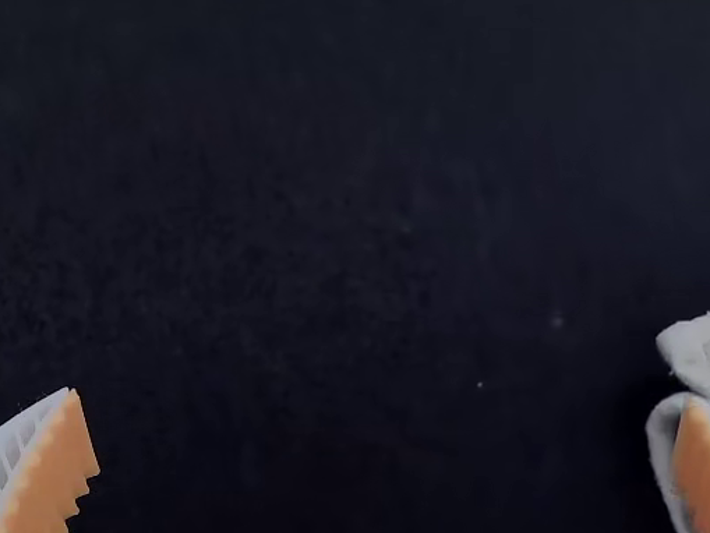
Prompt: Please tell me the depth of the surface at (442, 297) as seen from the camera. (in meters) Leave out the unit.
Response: 0.229

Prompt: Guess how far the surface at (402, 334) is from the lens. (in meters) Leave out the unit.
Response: 0.220

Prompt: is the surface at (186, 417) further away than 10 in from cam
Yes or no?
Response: no

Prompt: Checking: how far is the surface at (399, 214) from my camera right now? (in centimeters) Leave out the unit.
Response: 24.1

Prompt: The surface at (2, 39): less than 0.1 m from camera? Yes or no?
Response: no

